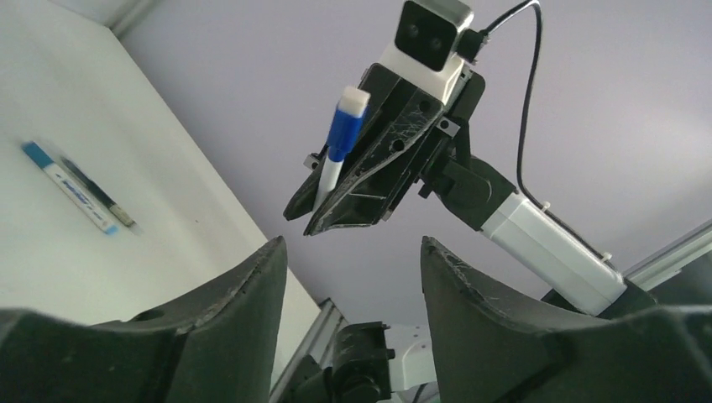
| the slim white pen @ 72,188 L-R distance from jaws | 30.1 cm to the left |
| fingertip plane to the slim white pen @ 72,188 | 17.3 cm |
